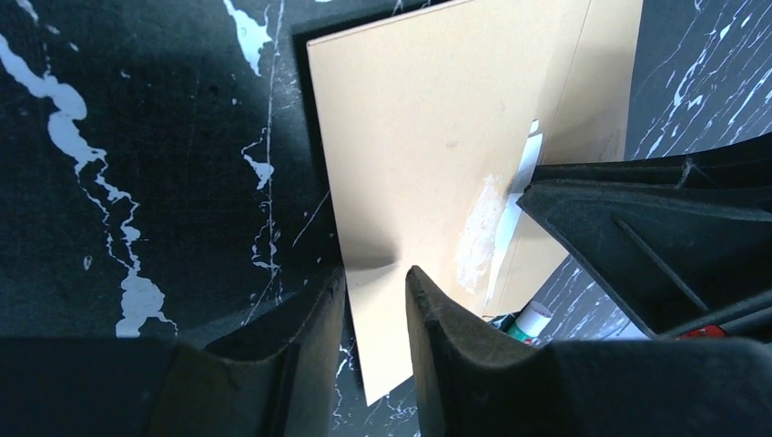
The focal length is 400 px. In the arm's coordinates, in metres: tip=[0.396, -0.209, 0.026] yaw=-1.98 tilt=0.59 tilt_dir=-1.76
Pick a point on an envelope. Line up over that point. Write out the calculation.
Envelope: at (432, 90)
Going straight down, the gripper lands at: (367, 262)
Gap right in the picture ~ 0.025 m
Gap up in the picture ~ 0.063 m
Picture right, in the arm's axes = (cos(yaw), sin(yaw)) = (cos(-1.98), sin(-1.98)) = (-0.398, -0.917)
Picture up, in the arm's axes = (-sin(yaw), cos(yaw)) = (0.917, -0.398)
Move = gap right * picture right + gap up * picture up = 0.025 * (-0.398, -0.917) + 0.063 * (0.917, -0.398) = (0.048, -0.048) m
Target = tip + move = (0.396, -0.209) + (0.048, -0.048) = (0.444, -0.257) m
Distance to move = sqrt(0.048**2 + (-0.048)**2) = 0.068 m
Already lined up (within 0.02 m)? 0.068 >= 0.02, so no
